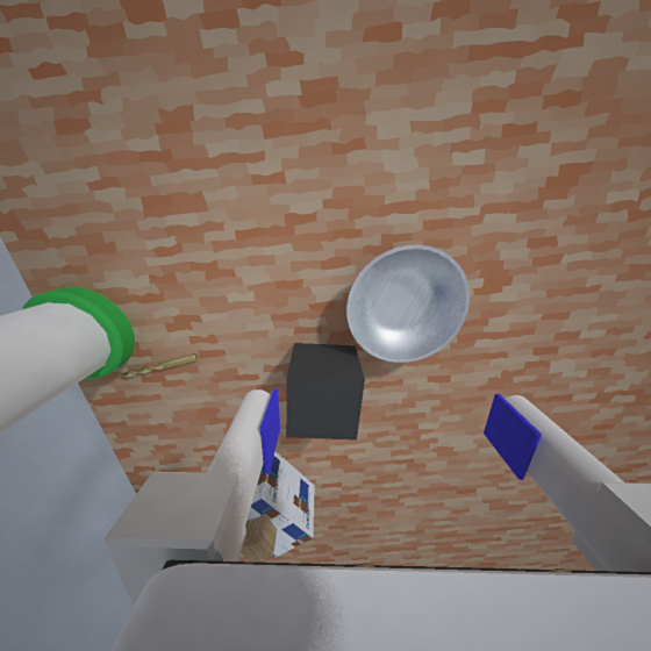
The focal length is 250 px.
[INFO] the block at column 323, row 392 depth (from camera): 8.2 in
[INFO] the block at column 259, row 539 side relative to gripper (left/right): left
[INFO] fingertip-to-spot at column 421, row 23 distance: 10.1 in
[INFO] the box at column 285, row 503 left-right relation to gripper: left
[INFO] the block at column 323, row 392 left or right of hand: left
[INFO] the drill bit horizontal side vs hand: left
